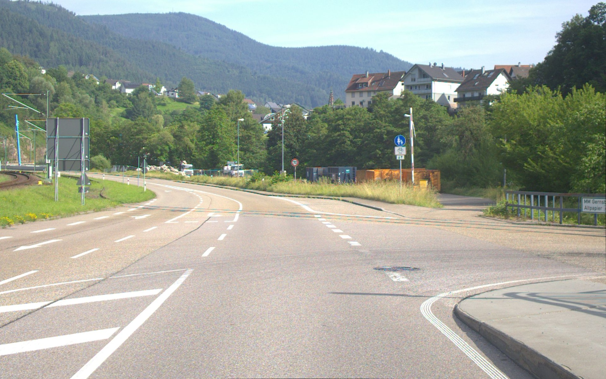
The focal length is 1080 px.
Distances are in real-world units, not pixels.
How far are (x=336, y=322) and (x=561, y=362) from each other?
3673 millimetres

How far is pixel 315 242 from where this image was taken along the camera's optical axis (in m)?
24.6

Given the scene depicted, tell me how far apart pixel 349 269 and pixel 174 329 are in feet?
23.5

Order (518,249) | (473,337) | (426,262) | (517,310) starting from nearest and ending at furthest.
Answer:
(473,337) < (517,310) < (426,262) < (518,249)

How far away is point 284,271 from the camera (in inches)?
688

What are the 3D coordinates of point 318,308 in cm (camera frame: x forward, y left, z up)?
(1248, -20, -140)

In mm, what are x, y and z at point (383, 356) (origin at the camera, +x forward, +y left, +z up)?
(9062, -686, -1421)

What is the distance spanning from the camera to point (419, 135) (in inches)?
2271

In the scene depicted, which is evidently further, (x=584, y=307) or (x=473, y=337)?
(x=584, y=307)

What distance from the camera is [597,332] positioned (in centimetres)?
943

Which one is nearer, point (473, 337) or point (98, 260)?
point (473, 337)

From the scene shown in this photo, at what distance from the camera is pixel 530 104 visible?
63115mm

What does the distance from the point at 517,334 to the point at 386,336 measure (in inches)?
55.1

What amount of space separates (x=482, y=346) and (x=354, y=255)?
11.2m

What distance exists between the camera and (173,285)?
49.8ft

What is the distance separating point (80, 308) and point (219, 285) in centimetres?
295

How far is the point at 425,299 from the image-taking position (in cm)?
1319

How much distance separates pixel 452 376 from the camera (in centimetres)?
817

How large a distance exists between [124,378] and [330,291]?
6.26m

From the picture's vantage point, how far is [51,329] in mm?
10735

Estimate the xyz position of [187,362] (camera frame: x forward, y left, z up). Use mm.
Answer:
(8772, 921, -1426)

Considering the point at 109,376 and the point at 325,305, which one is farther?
the point at 325,305

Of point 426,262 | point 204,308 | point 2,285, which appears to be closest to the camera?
point 204,308
